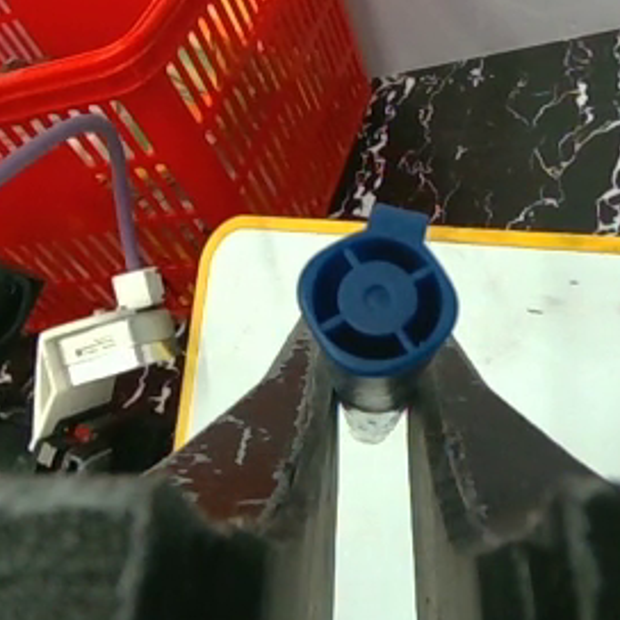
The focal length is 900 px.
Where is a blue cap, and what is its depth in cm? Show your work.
Location: (377, 299)
Opposite edges: (340, 241), (432, 355)
Span in the image = √((432 - 340)² + (355 - 241)²) = 146 px
Real span ≈ 1.5 cm
Depth = focal length · real span / span in the image = 900 · 1.5 / 146 = 9.2 cm
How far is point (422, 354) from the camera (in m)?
0.09
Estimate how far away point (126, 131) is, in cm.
50.7
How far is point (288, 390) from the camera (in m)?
0.11
